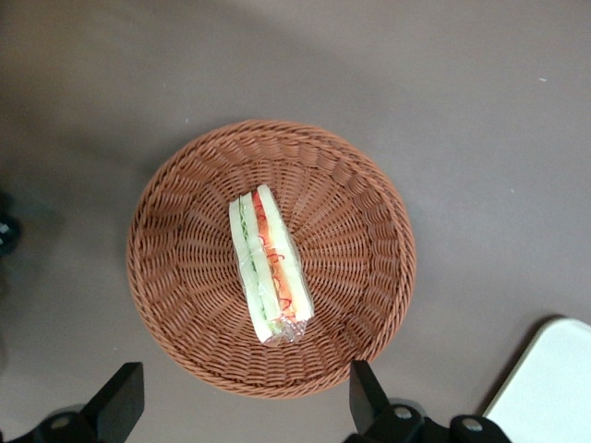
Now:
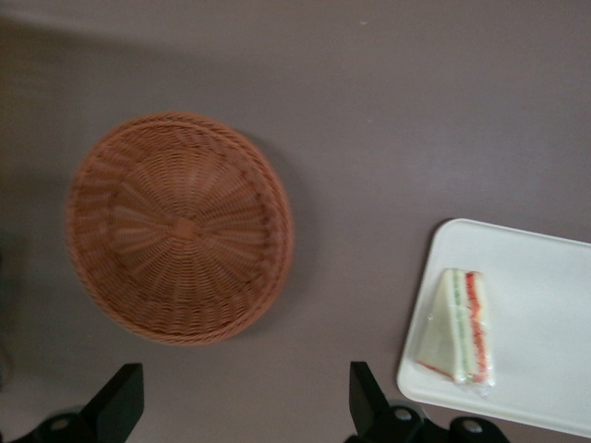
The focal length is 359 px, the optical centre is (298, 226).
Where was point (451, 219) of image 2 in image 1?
[563, 317]
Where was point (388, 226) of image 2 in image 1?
[493, 307]
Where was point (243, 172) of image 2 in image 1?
[360, 211]
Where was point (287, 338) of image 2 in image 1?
[346, 399]
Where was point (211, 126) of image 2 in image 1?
[354, 157]
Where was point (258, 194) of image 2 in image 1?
[370, 240]
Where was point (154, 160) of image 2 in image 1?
[257, 169]
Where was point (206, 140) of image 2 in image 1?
[336, 168]
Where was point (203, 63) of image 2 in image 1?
[347, 69]
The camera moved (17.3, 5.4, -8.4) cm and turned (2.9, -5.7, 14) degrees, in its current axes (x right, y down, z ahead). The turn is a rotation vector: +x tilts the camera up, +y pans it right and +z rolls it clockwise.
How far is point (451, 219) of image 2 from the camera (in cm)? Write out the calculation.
In image 1: (563, 317)
Lens distortion: small
Without the rotation = (563, 317) rotated by (-2.9, 5.7, -14) degrees = (644, 267)
Shift in x = 644 - 451 = 193 px
Pixels from centre = 644 - 298 = 346 px
Depth = (focal length * move right - pixels from centre * move ahead) / shift = (359 * 17.3 - 346 * (-8.4)) / 193 = (6210.7 - (-2906.4)) / 193 = 9117.1 / 193 = 47.2 cm
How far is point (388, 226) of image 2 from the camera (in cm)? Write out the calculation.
In image 1: (493, 307)
Lens distortion: small
Without the rotation = (493, 307) rotated by (-2.9, 5.7, -14) degrees = (562, 274)
Shift in x = 562 - 388 = 174 px
Pixels from centre = 562 - 298 = 264 px
Depth = (focal length * move right - pixels from centre * move ahead) / shift = (359 * 17.3 - 264 * (-8.4)) / 174 = (6210.7 - (-2217.6)) / 174 = 8428.3 / 174 = 48.4 cm
